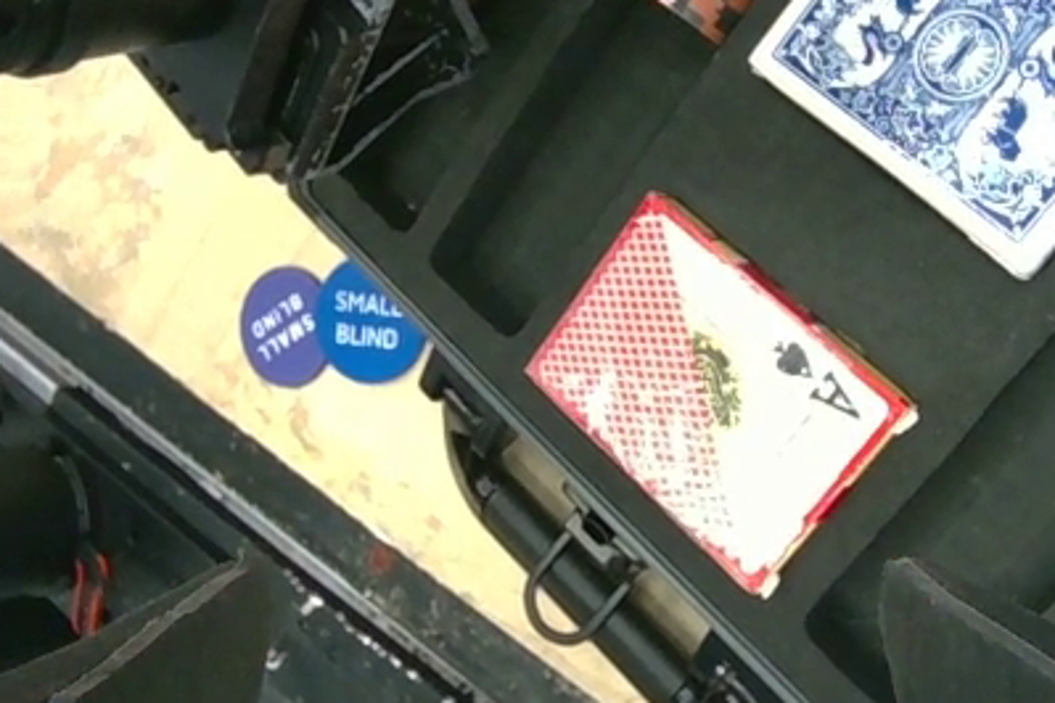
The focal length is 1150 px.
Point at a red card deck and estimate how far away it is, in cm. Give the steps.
Position in the image: (741, 413)
Opposite edges: (584, 288), (834, 499)
Span in pixels = √((834 - 584)² + (499 - 288)²) = 327 px
Actual span ≈ 8.9 cm
Depth = focal length · actual span / span in pixels = 1150 · 8.9 / 327 = 31.3 cm
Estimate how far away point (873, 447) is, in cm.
28.5
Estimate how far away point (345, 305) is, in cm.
43.6
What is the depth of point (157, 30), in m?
0.231
